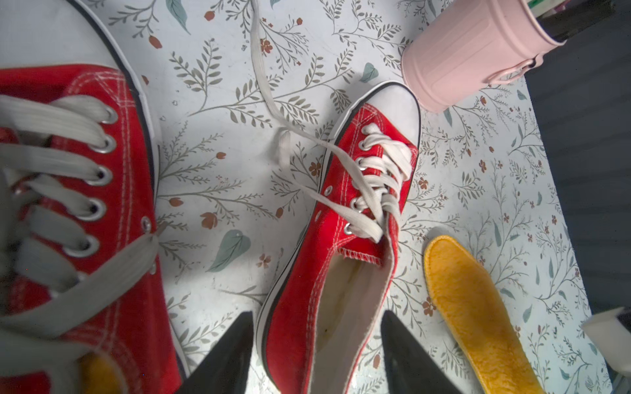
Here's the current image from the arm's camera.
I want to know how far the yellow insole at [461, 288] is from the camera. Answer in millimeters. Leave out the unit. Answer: 243
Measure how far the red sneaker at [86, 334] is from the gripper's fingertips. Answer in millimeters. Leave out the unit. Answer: 80
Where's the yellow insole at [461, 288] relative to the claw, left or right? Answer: right
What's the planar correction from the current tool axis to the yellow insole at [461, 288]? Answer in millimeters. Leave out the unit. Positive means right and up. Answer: 161, -105
